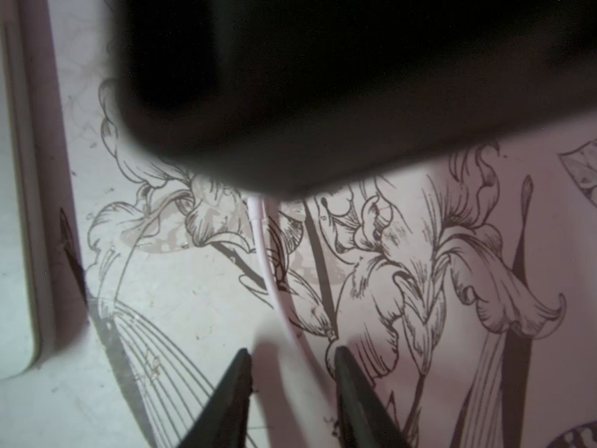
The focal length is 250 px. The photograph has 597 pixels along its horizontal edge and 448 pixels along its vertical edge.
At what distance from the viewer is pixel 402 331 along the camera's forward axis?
0.341ft

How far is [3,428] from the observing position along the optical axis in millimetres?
95

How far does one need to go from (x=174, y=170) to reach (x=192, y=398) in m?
0.086

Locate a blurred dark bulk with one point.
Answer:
(327, 78)

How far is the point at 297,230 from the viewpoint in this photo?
105 mm

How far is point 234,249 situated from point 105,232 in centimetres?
5.3

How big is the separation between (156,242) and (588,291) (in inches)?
7.10

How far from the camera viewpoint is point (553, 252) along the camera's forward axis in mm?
109

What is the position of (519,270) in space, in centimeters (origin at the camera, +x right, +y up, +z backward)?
(9.2, -1.8, -10.8)

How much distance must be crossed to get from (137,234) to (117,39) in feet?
0.262

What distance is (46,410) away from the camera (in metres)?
0.096

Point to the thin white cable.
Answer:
(268,272)

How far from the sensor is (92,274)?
0.326 feet

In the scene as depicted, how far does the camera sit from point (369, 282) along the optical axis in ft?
0.343

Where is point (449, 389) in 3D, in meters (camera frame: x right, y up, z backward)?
(0.060, -0.062, -0.103)

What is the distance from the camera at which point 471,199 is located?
0.109 meters
